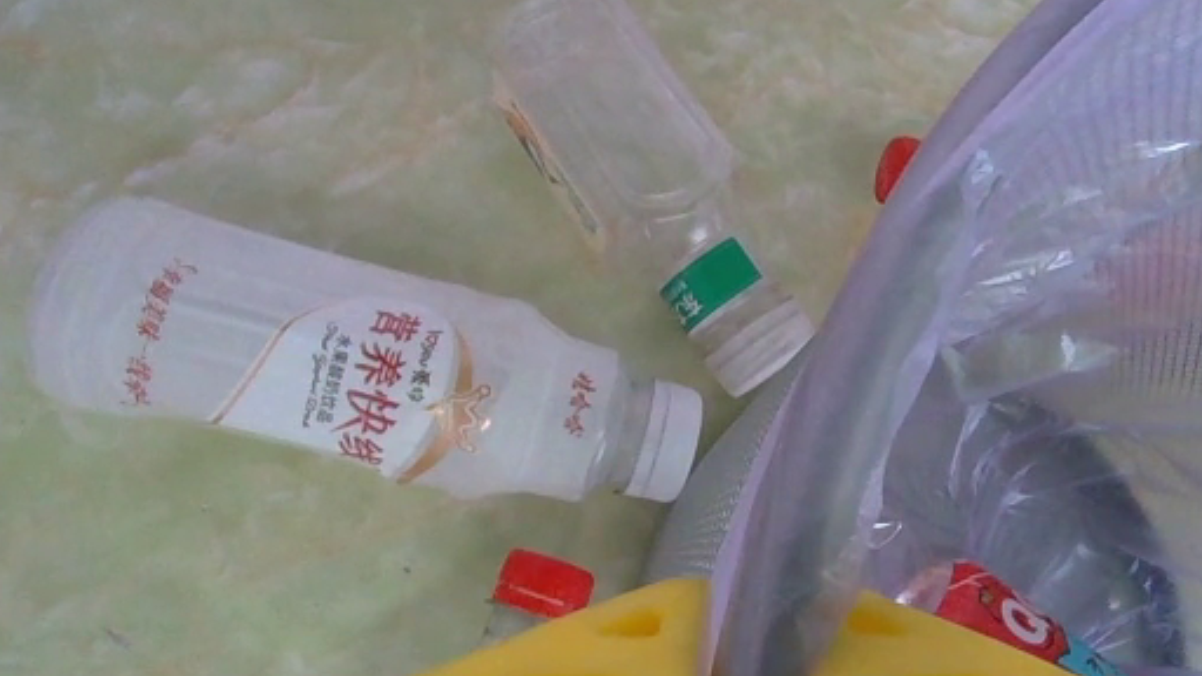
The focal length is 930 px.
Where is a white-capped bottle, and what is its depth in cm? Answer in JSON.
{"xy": [174, 313], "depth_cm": 26.8}
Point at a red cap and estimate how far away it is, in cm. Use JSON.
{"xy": [543, 585], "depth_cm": 29.0}
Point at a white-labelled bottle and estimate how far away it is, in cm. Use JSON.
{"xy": [637, 163], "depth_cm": 33.4}
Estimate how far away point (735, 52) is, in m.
0.413
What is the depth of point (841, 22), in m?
0.432
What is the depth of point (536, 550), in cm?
33.1
